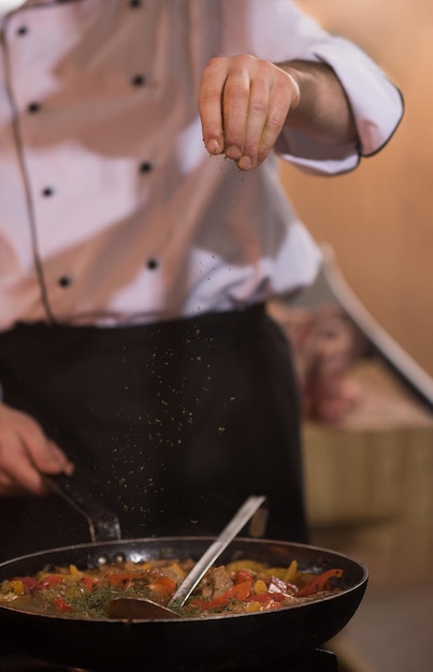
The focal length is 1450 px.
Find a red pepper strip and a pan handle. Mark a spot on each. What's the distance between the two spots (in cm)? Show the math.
Red pepper strip: pixel (226, 597), depth ≈ 129.0 cm
Pan handle: pixel (86, 507), depth ≈ 139.2 cm
Difference across the image ≈ 15.0 cm
Depth difference = 139.2 - 129.0 = 10.2 cm
Distance = √(difference across the image² + depth difference²) = √(15.0² + 10.2²) = 18.1 cm
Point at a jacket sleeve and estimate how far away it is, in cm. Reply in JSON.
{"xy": [364, 107], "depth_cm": 150.0}
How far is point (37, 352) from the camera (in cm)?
179.0
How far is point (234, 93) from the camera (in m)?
1.257
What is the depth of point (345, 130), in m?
1.537
